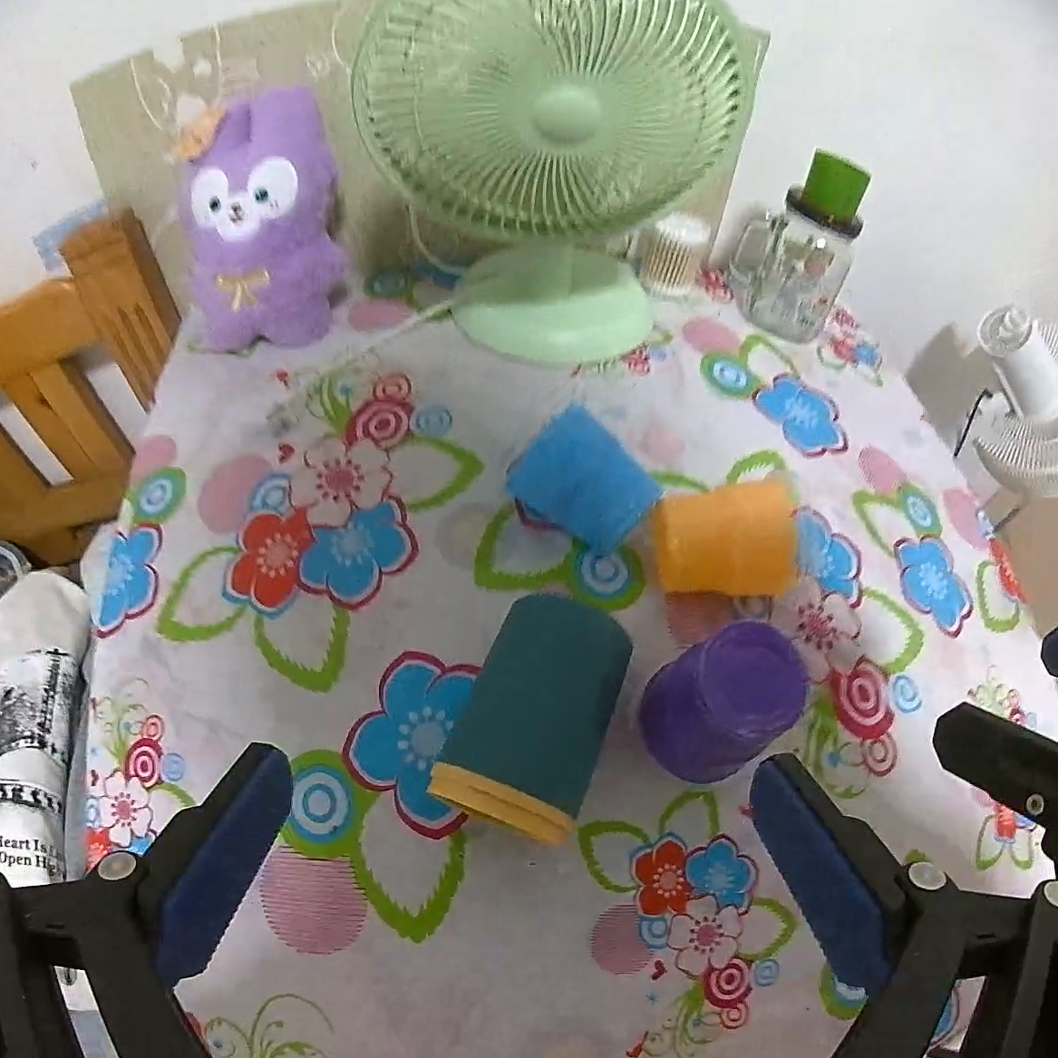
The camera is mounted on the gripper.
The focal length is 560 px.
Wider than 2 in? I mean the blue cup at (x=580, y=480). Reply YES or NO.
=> YES
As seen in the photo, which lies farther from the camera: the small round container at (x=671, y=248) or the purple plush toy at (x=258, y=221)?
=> small round container
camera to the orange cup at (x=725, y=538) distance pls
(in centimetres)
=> 28.2
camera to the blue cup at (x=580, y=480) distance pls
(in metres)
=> 0.296
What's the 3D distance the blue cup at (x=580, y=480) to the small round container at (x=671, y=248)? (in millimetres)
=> 303
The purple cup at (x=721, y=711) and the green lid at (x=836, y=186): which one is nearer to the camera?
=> purple cup
